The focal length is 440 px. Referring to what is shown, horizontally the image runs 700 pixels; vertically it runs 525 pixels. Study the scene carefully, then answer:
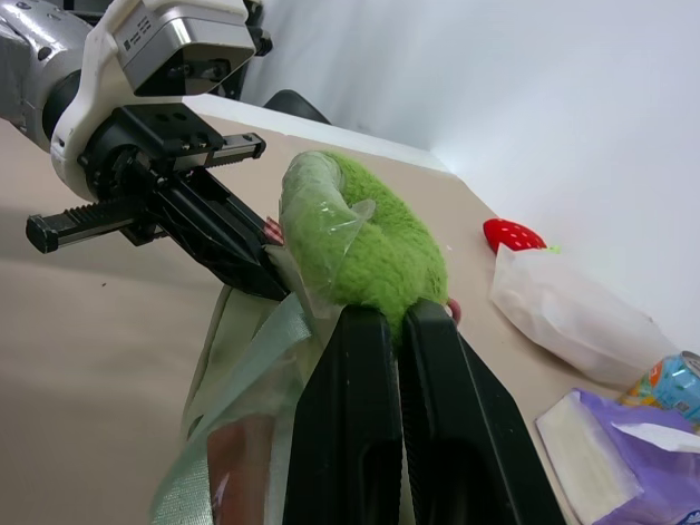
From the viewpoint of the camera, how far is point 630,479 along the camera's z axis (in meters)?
0.29

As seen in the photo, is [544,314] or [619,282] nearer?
[544,314]

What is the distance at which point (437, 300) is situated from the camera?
0.318ft

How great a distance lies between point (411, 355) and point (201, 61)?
0.14 meters

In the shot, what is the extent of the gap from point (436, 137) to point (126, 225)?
0.79m

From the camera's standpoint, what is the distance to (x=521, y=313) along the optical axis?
454 mm

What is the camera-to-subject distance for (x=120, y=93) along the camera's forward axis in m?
0.17

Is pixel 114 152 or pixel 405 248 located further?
pixel 114 152

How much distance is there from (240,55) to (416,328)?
5.67 inches

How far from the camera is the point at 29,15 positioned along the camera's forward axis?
188mm

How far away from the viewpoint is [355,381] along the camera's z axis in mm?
64

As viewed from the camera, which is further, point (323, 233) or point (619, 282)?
point (619, 282)

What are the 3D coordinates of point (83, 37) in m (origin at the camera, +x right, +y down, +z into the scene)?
(-0.121, -0.102, 0.194)

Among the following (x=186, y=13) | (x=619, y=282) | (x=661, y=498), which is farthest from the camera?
(x=619, y=282)

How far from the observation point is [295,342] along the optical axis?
4.85 inches

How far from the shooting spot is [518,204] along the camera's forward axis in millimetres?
727

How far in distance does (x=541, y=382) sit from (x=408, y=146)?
2.069ft

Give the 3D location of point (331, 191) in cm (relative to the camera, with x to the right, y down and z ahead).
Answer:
(-0.4, -1.8, 10.8)

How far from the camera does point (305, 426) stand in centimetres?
6.4

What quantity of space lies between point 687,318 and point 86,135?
62.2 cm

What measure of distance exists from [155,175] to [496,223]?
56.3 cm

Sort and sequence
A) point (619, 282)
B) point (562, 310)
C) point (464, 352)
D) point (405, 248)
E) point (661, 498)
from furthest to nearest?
point (619, 282) → point (562, 310) → point (661, 498) → point (405, 248) → point (464, 352)

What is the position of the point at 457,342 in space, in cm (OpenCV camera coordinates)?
(1.8, 1.4, 7.5)
